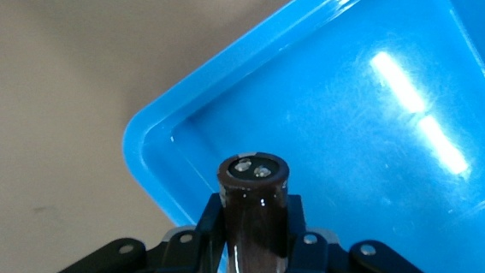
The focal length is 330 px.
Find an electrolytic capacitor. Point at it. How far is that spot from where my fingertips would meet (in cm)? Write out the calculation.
Where the fingertips would meet: pixel (255, 224), depth ≈ 16.4 cm
Electrolytic capacitor: pixel (253, 177), depth ≈ 13.1 cm
Forward = object depth - fingertip depth = 13.1 - 16.4 = -3.3 cm
Right of the fingertips ≈ 0.1 cm
Down from the fingertips ≈ -3.1 cm
Straight-line distance = sqrt(forward^2 + right^2 + down^2) = sqrt((-3.3)^2 + 0.1^2 + (-3.1)^2) = 4.5 cm
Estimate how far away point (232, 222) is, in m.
0.130
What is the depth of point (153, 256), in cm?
11.4
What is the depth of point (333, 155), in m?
0.247
